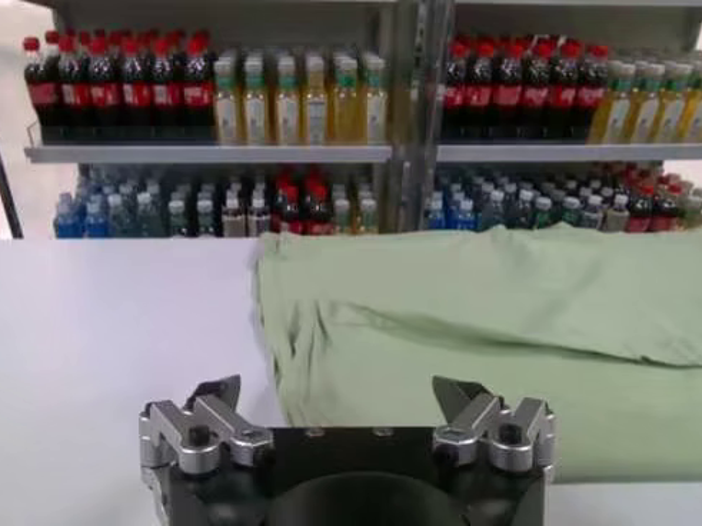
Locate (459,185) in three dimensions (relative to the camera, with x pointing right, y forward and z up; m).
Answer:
(0.308, 1.390, 0.223)

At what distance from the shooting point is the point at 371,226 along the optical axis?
1.271 meters

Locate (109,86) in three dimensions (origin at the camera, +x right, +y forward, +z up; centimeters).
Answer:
(-55.7, 104.2, 40.6)

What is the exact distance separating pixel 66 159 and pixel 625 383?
1.193 meters

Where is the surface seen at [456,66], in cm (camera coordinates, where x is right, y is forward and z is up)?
(24.8, 114.9, 46.5)

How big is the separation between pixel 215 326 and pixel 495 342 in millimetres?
212

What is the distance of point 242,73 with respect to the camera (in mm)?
1140

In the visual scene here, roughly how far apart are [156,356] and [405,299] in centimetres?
20.4

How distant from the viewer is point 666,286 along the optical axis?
451 mm

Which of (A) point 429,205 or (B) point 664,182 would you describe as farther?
(B) point 664,182

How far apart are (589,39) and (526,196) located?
1.896ft

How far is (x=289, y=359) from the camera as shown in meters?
0.324

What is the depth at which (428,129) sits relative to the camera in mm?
1088

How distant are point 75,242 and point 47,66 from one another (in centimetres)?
79.7

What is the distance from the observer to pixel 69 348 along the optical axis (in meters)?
0.320

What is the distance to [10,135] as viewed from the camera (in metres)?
1.517

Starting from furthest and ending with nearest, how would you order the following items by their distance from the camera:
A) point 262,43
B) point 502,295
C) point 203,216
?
point 262,43
point 203,216
point 502,295

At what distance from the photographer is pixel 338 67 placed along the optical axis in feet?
3.692

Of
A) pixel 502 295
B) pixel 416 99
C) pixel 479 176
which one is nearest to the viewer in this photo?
pixel 502 295

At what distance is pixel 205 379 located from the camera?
30.3 centimetres

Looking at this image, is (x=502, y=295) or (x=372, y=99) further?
(x=372, y=99)

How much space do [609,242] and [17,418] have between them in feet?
1.831

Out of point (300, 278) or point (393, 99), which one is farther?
point (393, 99)
